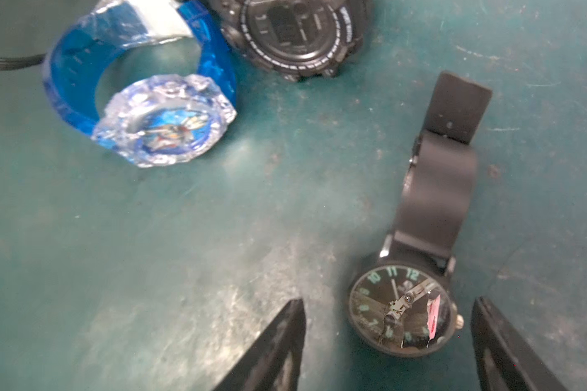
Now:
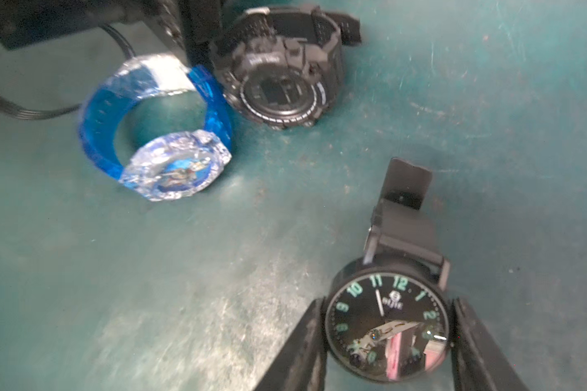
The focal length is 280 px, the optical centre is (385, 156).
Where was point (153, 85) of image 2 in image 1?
[140, 29]
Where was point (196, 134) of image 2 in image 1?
[189, 80]
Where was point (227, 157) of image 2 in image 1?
[231, 114]
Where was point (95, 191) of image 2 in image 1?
[79, 158]
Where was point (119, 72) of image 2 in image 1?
[96, 10]
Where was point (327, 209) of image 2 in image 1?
[355, 178]
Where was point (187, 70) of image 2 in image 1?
[178, 5]
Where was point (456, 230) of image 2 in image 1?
[519, 203]
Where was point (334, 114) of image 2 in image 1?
[360, 61]
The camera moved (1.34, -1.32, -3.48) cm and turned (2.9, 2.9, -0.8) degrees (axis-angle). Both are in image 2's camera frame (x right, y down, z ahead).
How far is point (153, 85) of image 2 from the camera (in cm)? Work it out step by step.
Same point in image 1: (140, 29)
Lens distortion: small, but non-square pixels can throw off triangulation
Depth by eye: about 16.9 cm
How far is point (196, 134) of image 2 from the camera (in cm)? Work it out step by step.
Same point in image 1: (189, 80)
Lens distortion: small
Without the rotation = (189, 80) rotated by (-2.9, -2.9, 0.8) degrees = (171, 90)
Shift in y = 90 - 134 = -44 px
Pixels from centre = 90 - 156 = -66 px
Depth = (focal length * move down - pixels from centre * move ahead) / shift = (280 * (-1.32) - (-66) * (-3.48)) / (-44) = (-369.6 - 229.68) / (-44) = -599.28 / (-44) = 13.6 cm
